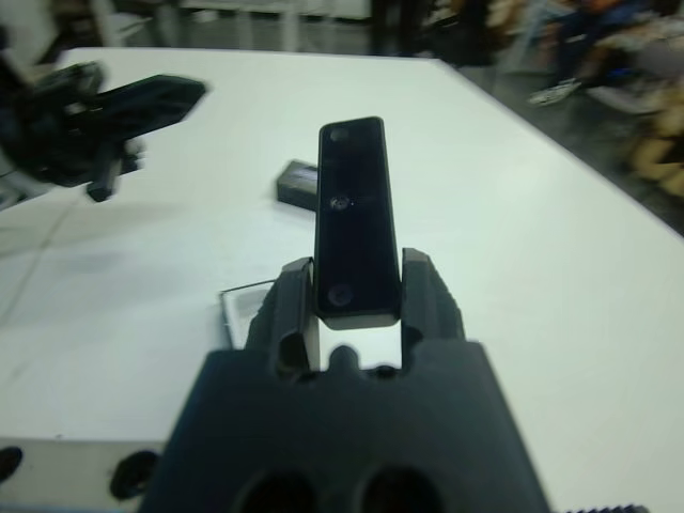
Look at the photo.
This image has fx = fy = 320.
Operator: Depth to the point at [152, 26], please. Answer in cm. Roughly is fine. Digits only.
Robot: 233
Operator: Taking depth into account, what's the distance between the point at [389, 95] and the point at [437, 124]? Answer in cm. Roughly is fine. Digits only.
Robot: 13
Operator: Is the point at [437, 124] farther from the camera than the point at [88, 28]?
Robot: no
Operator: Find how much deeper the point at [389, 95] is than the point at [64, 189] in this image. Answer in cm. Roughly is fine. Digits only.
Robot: 29
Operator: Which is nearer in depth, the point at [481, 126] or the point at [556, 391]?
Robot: point at [556, 391]
